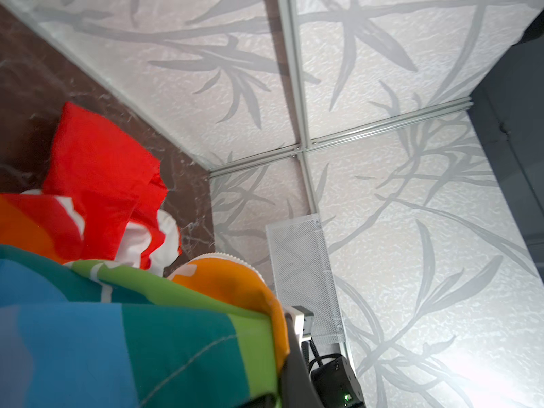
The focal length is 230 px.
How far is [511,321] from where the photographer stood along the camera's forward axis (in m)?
0.645

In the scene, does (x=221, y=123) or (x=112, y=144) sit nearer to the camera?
(x=112, y=144)

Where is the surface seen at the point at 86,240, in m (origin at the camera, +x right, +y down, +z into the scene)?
(-0.252, 0.047, 0.310)

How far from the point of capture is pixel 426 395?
0.649 meters

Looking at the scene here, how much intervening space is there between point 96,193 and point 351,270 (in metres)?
0.710

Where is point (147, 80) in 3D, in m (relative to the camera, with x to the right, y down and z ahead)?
(-0.279, -0.258, 0.511)

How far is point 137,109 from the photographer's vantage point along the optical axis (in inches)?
21.99

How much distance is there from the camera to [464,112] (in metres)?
0.799

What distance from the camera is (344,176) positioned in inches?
33.00

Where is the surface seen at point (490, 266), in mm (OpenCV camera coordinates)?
(647, 172, 683)

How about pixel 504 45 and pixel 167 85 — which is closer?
pixel 167 85

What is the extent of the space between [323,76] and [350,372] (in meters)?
0.602

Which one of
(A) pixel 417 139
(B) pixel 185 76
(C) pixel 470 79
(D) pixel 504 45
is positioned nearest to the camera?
(B) pixel 185 76

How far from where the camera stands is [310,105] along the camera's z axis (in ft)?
2.262

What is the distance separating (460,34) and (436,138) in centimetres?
33.0

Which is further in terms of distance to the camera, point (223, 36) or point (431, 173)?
point (431, 173)

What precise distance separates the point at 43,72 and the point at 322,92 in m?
0.584

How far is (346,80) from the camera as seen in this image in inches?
24.45

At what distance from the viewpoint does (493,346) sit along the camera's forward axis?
0.641 m

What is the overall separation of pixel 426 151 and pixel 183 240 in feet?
2.751

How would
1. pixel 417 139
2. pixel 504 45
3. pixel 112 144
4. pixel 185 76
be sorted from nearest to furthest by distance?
pixel 112 144, pixel 185 76, pixel 504 45, pixel 417 139

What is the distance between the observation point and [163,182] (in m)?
0.579

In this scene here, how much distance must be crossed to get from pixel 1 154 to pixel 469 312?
1.047m
